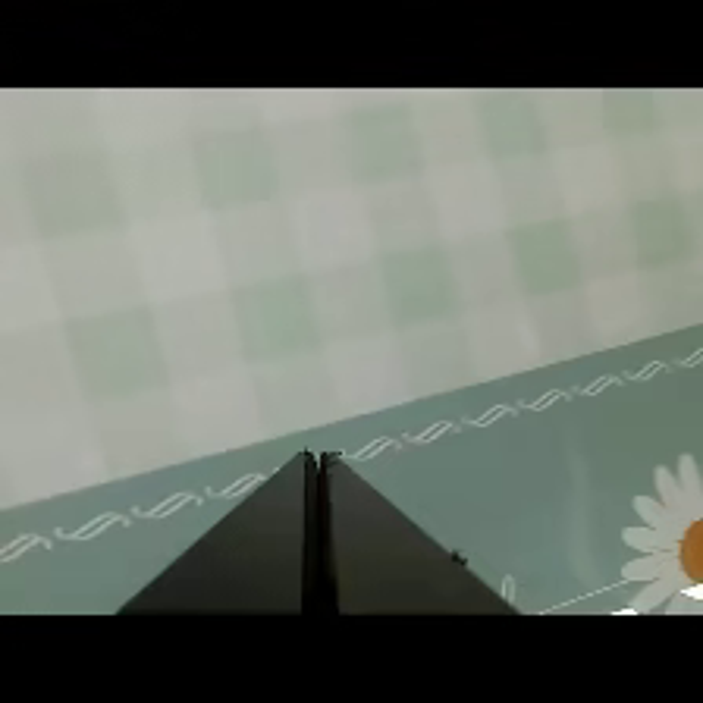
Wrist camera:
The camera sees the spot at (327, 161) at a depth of 38.3 centimeters.
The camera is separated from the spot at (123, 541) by 34.9 centimeters.
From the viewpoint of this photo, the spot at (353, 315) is 38.9 centimeters away.
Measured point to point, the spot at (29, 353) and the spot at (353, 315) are 15.7 centimeters apart.
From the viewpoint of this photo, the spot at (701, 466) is 45.2 centimeters away.
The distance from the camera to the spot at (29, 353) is 34.1 centimeters.
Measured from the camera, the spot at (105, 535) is 34.7 centimeters away.
